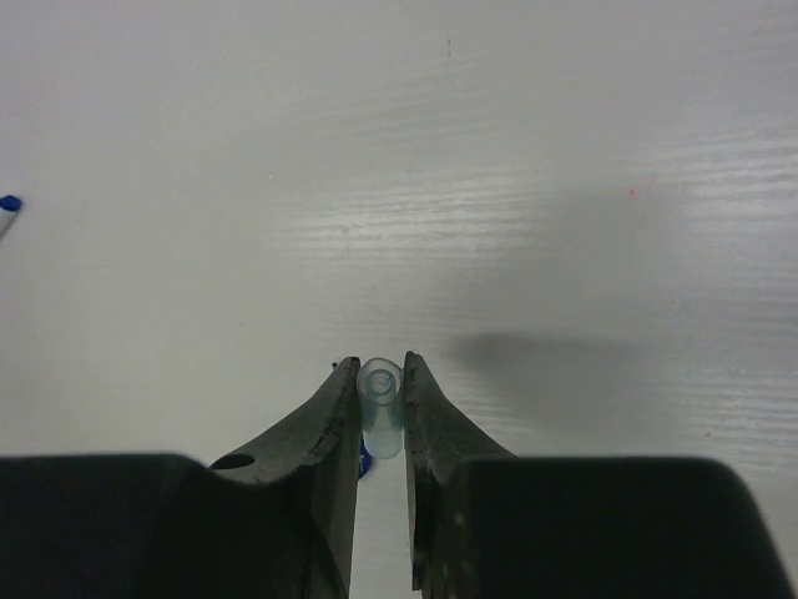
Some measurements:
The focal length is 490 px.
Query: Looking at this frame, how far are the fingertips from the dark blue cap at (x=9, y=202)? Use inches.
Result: 10.4 in
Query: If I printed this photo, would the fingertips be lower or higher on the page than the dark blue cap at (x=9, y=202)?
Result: lower
